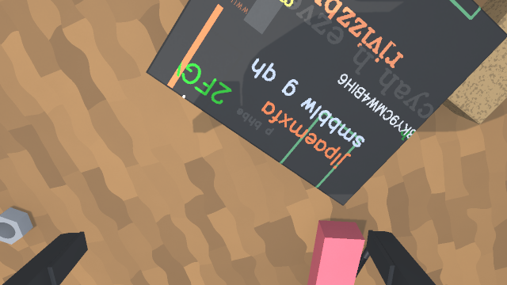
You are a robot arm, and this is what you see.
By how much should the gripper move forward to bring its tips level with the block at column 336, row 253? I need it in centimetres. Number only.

7.3

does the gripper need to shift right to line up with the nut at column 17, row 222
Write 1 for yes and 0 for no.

0

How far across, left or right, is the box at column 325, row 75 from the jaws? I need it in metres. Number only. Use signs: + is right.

0.036

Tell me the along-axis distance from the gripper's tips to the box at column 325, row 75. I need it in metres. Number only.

0.028

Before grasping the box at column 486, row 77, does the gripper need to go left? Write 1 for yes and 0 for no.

0

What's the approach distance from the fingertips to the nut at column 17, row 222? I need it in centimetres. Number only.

7.9

